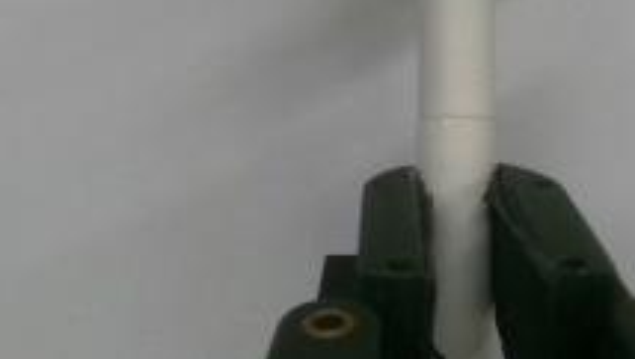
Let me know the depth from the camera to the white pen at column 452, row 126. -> 98 mm, roughly.
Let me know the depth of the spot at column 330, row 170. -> 153 mm, roughly.
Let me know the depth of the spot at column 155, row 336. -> 145 mm, roughly.
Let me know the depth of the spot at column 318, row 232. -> 148 mm, roughly.
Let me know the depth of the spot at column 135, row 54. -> 169 mm, roughly.
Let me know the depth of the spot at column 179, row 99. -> 163 mm, roughly.
